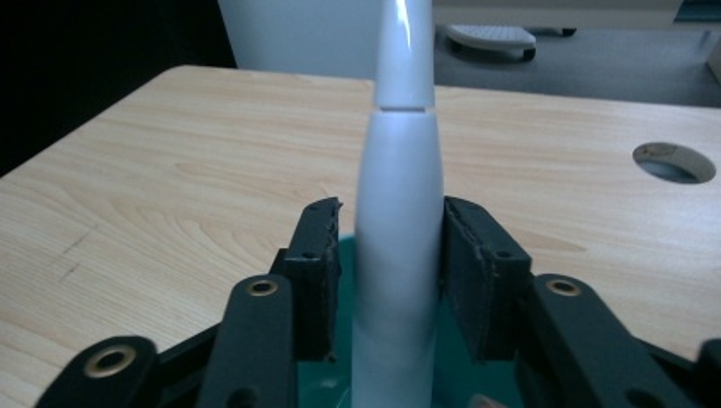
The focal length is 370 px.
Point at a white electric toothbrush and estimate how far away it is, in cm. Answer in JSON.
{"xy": [398, 213], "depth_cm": 9.0}
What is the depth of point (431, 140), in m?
0.091
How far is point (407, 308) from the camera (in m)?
0.092
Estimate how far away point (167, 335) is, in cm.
20.9
